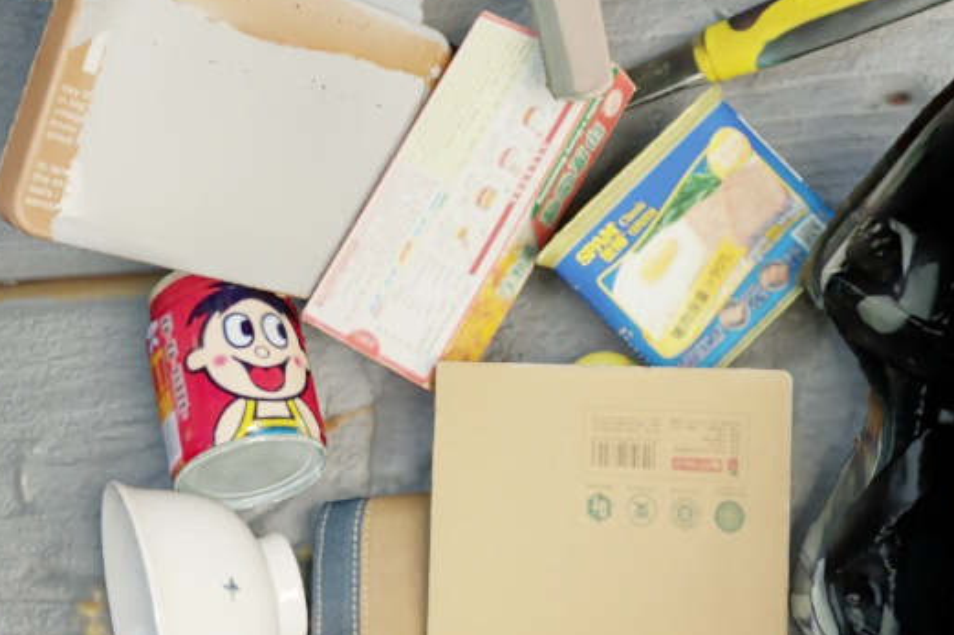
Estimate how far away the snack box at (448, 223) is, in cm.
71.5
